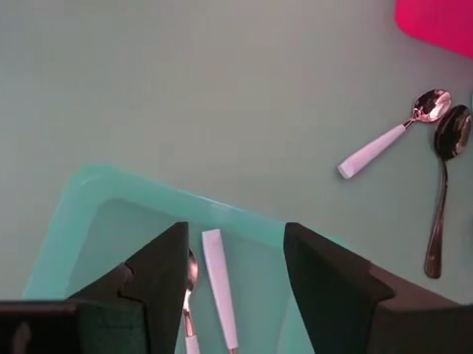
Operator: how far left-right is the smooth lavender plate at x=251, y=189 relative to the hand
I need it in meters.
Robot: Not in the image
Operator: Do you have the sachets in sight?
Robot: No
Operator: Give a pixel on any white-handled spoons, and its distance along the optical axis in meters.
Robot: x=221, y=285, 0.245 m
